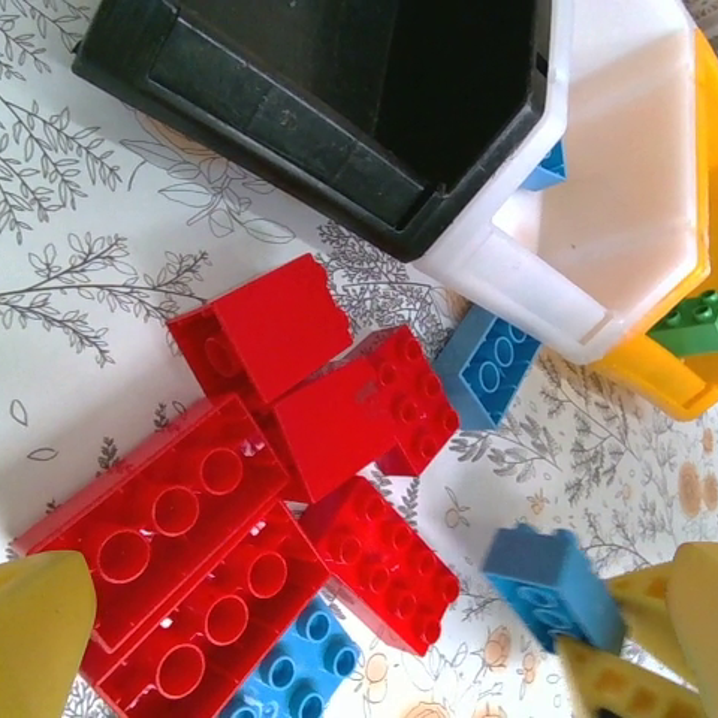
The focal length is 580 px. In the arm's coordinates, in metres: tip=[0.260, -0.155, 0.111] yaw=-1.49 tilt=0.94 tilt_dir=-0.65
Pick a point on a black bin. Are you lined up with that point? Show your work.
Black bin: pixel (305, 105)
Spot straight below the gripper: (177, 537)
Gap right in the image: about 0.018 m
Gap up in the image: about 0.117 m
Image right, in the arm's axes = (cos(yaw), sin(yaw)) = (cos(-1.49), sin(-1.49)) = (0.081, -0.997)
Image up, in the arm's axes = (-sin(yaw), cos(yaw)) = (0.997, 0.081)
Move = gap right * image right + gap up * image up = 0.018 * (0.081, -0.997) + 0.117 * (0.997, 0.081) = (0.118, -0.008) m
Goal = tip + move = (0.260, -0.155) + (0.118, -0.008) = (0.378, -0.163) m
Length of the move = sqrt(0.118^2 + (-0.008)^2) = 0.118 m
Lined up (within 0.02 m)? 0.118 >= 0.02, so no
